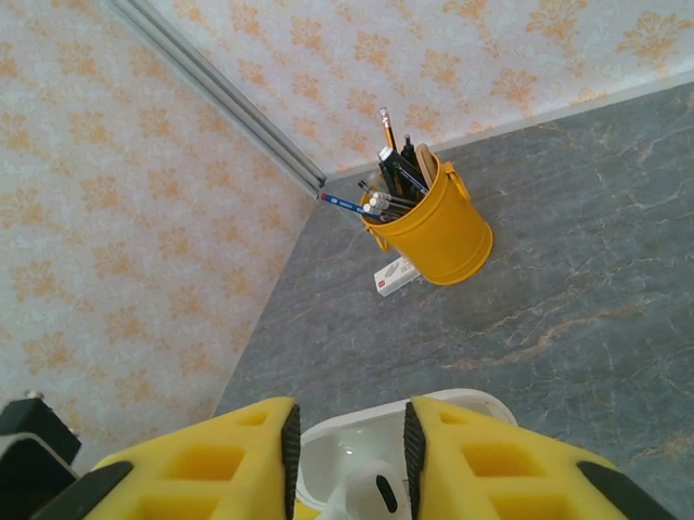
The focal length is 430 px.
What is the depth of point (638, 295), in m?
0.329
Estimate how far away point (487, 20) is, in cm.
46.9
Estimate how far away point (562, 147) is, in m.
0.465
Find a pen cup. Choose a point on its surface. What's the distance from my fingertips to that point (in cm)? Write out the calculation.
Where the fingertips would meet: at (353, 415), depth ≈ 9.3 cm
Pen cup: at (445, 237), depth ≈ 41.4 cm
Ahead = object depth - fingertip depth = 41.4 - 9.3 = 32.1 cm
Right of the fingertips ≈ 9.1 cm
Down from the fingertips ≈ -5.3 cm
Straight-line distance = √(ahead² + right² + down²) = √(32.1² + 9.1² + (-5.3)²) = 33.8 cm
